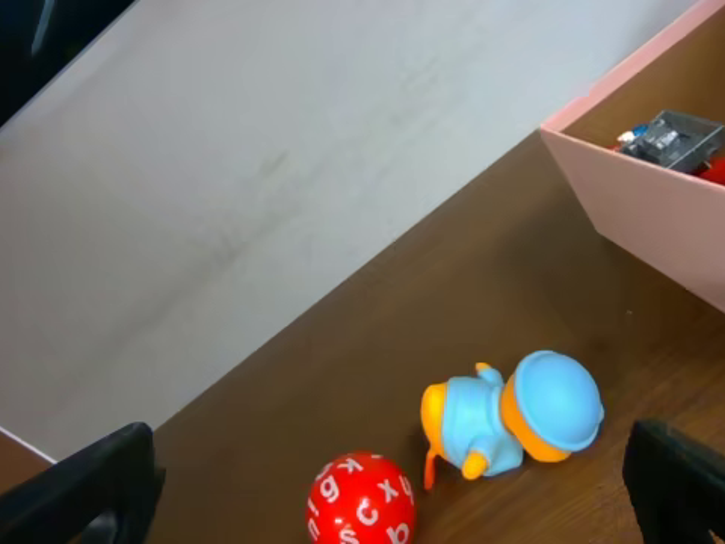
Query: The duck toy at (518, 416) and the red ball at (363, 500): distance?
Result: about 9.5cm
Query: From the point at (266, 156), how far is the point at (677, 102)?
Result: about 41.9cm
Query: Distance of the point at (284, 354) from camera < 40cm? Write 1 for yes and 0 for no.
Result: 0
